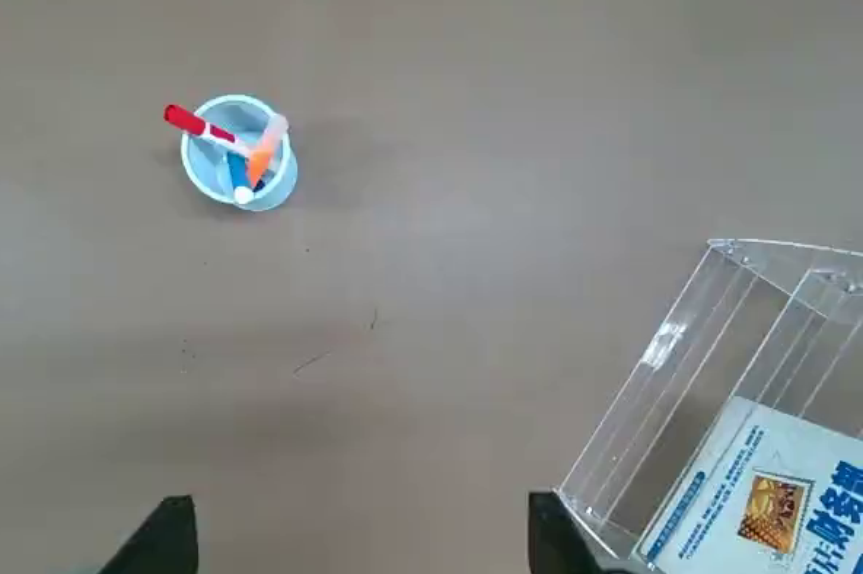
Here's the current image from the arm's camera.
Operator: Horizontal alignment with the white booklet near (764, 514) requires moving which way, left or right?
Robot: Right
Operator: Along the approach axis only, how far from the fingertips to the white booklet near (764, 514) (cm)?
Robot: 26.8 cm
